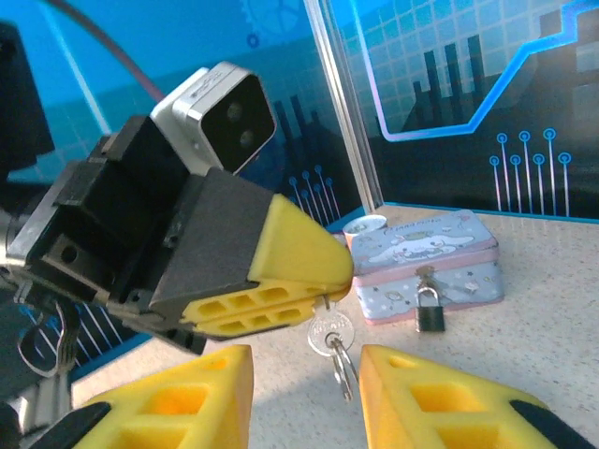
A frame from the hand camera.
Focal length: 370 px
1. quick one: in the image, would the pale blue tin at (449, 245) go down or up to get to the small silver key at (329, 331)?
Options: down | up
down
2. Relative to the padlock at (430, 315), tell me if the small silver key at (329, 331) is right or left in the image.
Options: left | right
left
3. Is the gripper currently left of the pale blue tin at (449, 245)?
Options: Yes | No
Yes
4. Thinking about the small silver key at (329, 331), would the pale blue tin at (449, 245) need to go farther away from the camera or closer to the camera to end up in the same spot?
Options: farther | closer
closer
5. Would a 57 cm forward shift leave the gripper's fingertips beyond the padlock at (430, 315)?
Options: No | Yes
Yes
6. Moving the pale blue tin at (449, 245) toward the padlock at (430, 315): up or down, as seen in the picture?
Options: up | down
down
